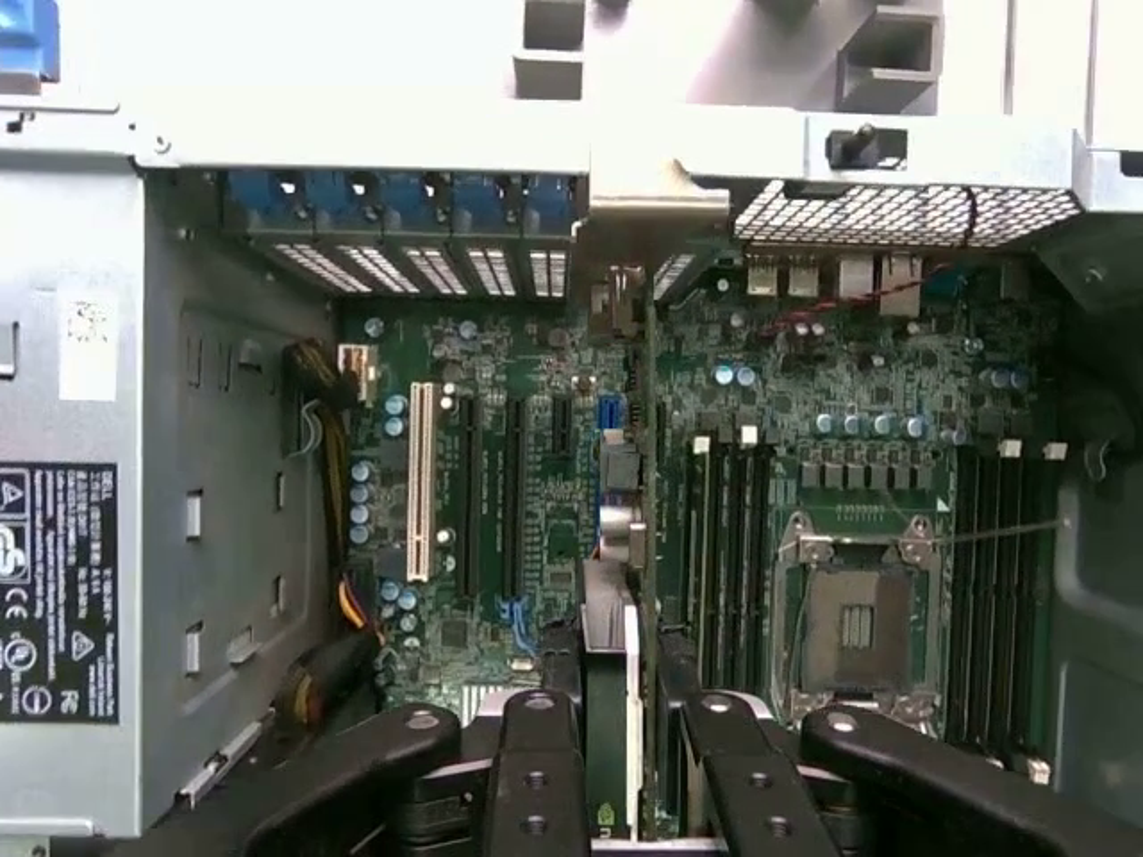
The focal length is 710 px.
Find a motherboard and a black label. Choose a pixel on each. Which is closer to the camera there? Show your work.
Motherboard: at (538, 518), depth: about 31.6 cm
Black label: at (54, 590), depth: about 16.9 cm
Depths: 16.9 < 31.6
Closer to the camera: black label
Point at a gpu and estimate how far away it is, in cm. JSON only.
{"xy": [608, 686], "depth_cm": 13.3}
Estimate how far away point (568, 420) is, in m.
0.306
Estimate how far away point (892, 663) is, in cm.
31.7
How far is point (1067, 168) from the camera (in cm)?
16.8
